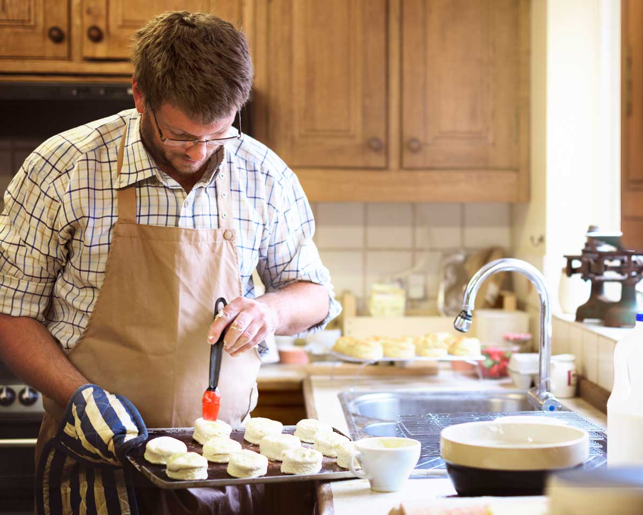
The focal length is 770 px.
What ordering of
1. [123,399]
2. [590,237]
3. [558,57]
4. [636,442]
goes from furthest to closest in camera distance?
[558,57]
[590,237]
[123,399]
[636,442]

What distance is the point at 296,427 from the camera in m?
1.30

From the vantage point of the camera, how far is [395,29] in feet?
8.03

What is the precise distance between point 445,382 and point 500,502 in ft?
4.01

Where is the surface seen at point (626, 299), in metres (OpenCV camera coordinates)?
(0.73, 0.10, 1.84)

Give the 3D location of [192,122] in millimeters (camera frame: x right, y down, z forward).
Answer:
(-214, -223, 1268)

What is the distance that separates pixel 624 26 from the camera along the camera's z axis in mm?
1931

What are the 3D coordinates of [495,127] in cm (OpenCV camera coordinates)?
(57, -42, 249)

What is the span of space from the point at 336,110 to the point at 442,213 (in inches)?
23.6

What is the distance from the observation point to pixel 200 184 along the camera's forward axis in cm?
144

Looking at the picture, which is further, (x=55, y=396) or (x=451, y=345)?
(x=451, y=345)

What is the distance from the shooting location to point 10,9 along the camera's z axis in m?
2.33

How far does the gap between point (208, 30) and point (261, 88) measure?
116 centimetres

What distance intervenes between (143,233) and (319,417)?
61cm

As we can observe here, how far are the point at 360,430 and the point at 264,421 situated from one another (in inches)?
16.6

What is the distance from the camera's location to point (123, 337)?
1.39 m

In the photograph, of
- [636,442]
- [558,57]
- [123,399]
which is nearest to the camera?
[636,442]

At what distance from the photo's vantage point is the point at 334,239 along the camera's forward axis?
2771 mm

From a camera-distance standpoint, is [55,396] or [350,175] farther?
[350,175]

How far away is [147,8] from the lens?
2365mm

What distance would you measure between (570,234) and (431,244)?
21.2 inches

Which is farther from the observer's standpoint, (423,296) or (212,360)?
(423,296)

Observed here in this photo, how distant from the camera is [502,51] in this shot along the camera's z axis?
247cm
